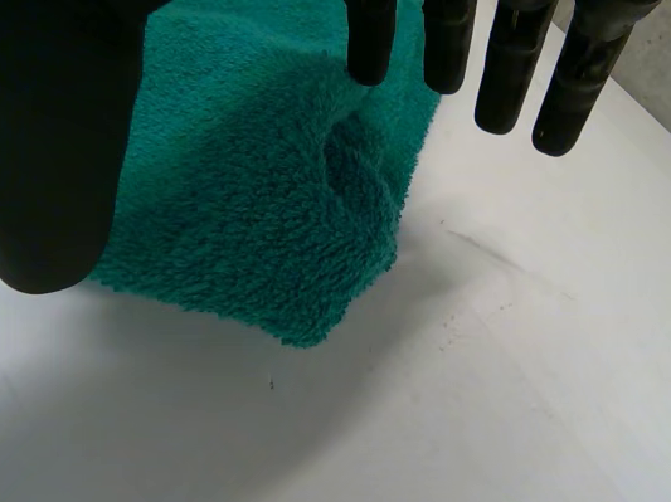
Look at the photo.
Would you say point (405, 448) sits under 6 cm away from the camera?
No.
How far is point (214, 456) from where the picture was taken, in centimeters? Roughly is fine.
~13 cm.
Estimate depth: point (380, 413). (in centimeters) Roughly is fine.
~16 cm.
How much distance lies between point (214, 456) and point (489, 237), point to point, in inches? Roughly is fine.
~7 in.
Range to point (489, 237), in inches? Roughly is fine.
~10 in.
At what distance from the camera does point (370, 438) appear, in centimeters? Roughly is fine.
~15 cm.
